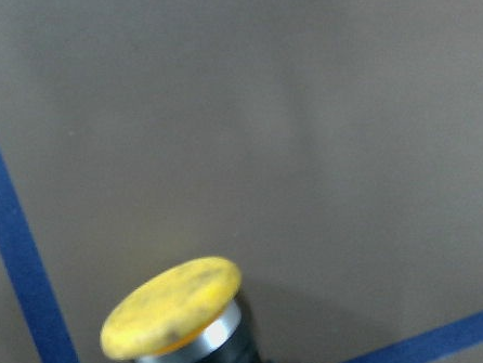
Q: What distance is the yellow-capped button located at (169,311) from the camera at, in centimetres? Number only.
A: 12.4
